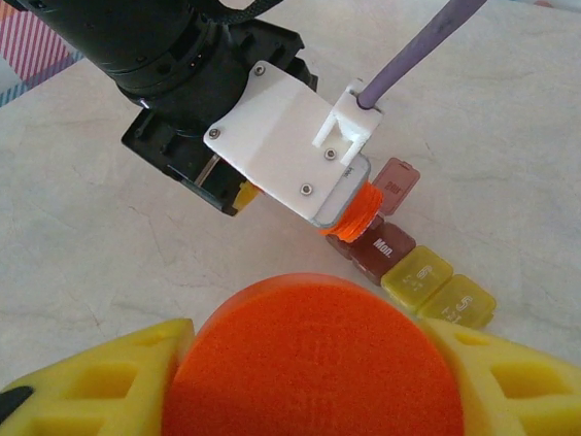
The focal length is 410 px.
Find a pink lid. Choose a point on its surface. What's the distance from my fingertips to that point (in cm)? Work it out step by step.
Where the fingertips would meet: pixel (280, 342), depth ≈ 9.3 cm
Pink lid: pixel (394, 185), depth ≈ 29.3 cm
Forward = object depth - fingertip depth = 29.3 - 9.3 = 20.0 cm
Right of the fingertips ≈ 8.5 cm
Down from the fingertips ≈ -3.9 cm
Distance = √(forward² + right² + down²) = √(20.0² + 8.5² + (-3.9)²) = 22.1 cm
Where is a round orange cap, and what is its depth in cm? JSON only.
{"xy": [315, 364], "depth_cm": 6.4}
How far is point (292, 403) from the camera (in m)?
0.063
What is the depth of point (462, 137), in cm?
35.2
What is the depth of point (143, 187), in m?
0.400
